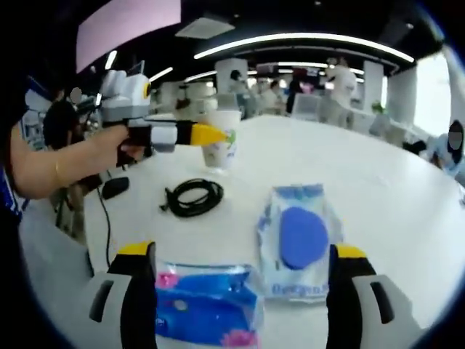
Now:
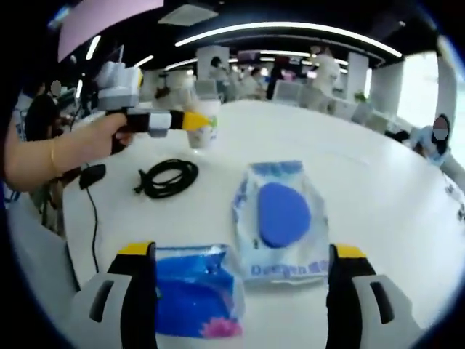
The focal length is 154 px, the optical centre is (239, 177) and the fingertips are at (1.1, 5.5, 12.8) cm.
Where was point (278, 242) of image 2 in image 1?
[297, 264]
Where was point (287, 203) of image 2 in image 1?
[307, 227]
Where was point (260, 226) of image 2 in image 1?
[281, 248]
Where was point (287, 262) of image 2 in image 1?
[304, 283]
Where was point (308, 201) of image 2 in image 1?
[327, 225]
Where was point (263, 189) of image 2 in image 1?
[285, 213]
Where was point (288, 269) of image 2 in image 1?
[304, 289]
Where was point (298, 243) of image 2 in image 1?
[315, 265]
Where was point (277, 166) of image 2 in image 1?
[299, 190]
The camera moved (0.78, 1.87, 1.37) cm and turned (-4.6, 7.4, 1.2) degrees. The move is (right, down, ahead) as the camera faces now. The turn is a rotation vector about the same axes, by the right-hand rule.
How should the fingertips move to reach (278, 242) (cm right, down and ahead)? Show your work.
In image 1: (297, 264)
Lens distortion: too large to triangulate
Depth ≈ 16.3 cm
Right of the camera ≈ 4.5 cm
Down from the camera ≈ 7.5 cm
Offset = (right, down, depth) - fingertips = (4.5, 7.5, 16.3) - (1.1, 5.5, 12.8) = (3.4, 2.0, 3.5) cm
Between the fingers? no
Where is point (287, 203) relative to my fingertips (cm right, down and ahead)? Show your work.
In image 1: (307, 227)
Lens distortion: too large to triangulate
Depth ≈ 20.9 cm
Right of the camera ≈ 6.7 cm
Down from the camera ≈ 3.7 cm
Offset = (right, down, depth) - fingertips = (6.7, 3.7, 20.9) - (1.1, 5.5, 12.8) = (5.6, -1.8, 8.1) cm
Between the fingers? no
